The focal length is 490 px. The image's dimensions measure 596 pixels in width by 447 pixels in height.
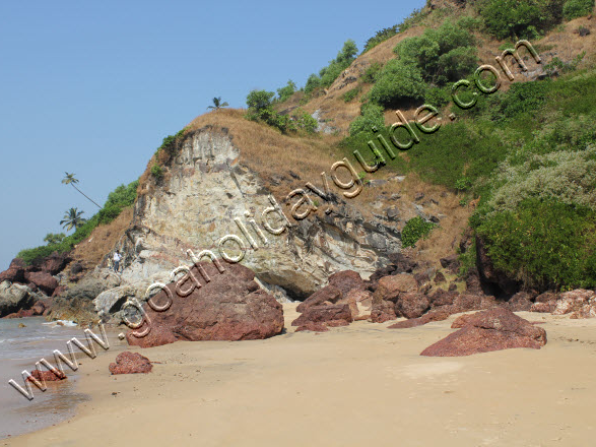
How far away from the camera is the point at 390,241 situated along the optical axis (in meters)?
24.7

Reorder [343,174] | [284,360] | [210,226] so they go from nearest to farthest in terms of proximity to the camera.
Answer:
[284,360] → [210,226] → [343,174]

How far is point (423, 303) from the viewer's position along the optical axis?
1368 centimetres

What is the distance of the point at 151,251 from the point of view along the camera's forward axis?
2455 cm

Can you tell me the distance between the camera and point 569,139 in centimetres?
2062

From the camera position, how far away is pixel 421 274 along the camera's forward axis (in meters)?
19.5

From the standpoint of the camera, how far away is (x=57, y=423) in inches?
231

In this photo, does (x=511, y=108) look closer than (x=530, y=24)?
Yes

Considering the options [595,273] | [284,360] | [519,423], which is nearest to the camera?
[519,423]

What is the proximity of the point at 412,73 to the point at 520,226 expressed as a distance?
1151 inches

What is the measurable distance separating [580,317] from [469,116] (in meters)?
26.6

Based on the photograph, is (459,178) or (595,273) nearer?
(595,273)

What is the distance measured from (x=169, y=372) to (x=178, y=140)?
2062 cm

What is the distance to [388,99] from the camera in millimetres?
40669

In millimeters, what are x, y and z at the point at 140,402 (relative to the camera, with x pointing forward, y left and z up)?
(6437, 2070, -2357)

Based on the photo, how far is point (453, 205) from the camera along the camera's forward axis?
27.2 meters

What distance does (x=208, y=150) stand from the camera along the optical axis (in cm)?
2597

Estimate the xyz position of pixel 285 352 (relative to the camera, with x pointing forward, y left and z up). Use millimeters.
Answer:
(9732, 242, -2540)

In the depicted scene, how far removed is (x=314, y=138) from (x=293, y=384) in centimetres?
3137

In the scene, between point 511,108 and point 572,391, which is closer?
point 572,391

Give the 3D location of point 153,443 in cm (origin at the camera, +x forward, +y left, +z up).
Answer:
(482, 142, -216)

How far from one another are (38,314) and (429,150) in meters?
27.7

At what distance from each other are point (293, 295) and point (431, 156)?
13.7m
